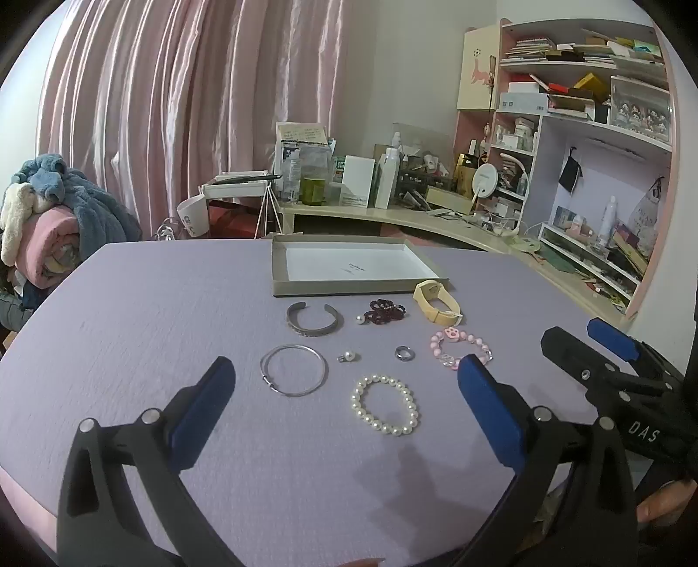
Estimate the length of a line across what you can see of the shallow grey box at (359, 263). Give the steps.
Physical size ≈ 30.9 cm
Opposite edges: (271, 266), (431, 261)
Size in the image = √((431 - 271)² + (266 - 261)²) = 160 px
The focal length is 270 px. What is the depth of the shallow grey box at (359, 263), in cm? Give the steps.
Depth = focal length × physical size / size in the image = 270 × 30.9 / 160 = 52.1 cm
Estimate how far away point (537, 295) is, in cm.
51.0
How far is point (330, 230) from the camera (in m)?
0.961
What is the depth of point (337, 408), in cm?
23.7
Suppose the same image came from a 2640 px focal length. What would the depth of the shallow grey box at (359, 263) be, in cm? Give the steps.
Depth = focal length × physical size / size in the image = 2640 × 30.9 / 160 = 509.9 cm
